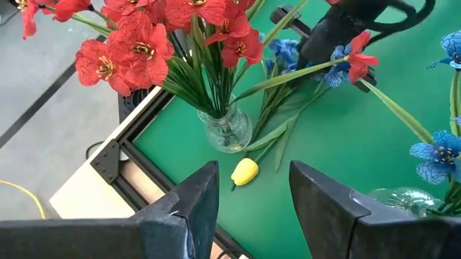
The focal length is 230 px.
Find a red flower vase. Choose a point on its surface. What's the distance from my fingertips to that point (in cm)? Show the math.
Where the fingertips would meet: pixel (254, 172), depth ≈ 11.0 cm
Red flower vase: pixel (227, 129), depth ≈ 31.8 cm
Forward = object depth − fingertip depth = 31.8 − 11.0 = 20.8 cm
Right of the fingertips ≈ -1.7 cm
Down from the fingertips ≈ -2.2 cm
Distance = √(forward² + right² + down²) = √(20.8² + (-1.7)² + (-2.2)²) = 21.0 cm
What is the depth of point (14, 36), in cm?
180.9
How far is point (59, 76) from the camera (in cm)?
161.6
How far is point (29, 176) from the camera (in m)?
1.415
